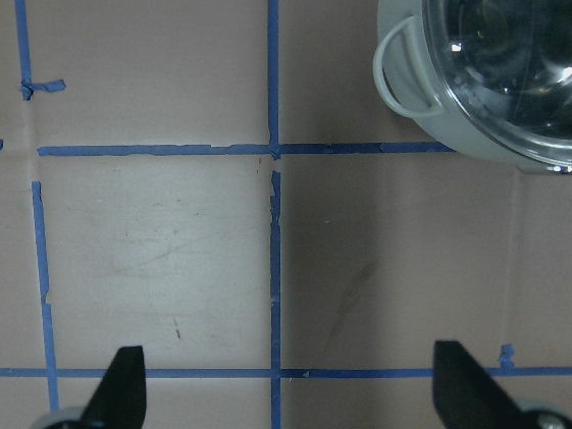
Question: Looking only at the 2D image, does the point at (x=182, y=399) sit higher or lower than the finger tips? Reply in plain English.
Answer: In the 2D image, the point at (x=182, y=399) appears lower than the finger tips.

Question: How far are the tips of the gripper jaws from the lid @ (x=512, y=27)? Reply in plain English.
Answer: The lid @ (x=512, y=27) is 0.371 m away.

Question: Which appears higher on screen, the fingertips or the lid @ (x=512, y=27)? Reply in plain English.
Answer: In the picture, the lid @ (x=512, y=27) appears higher than the fingertips.

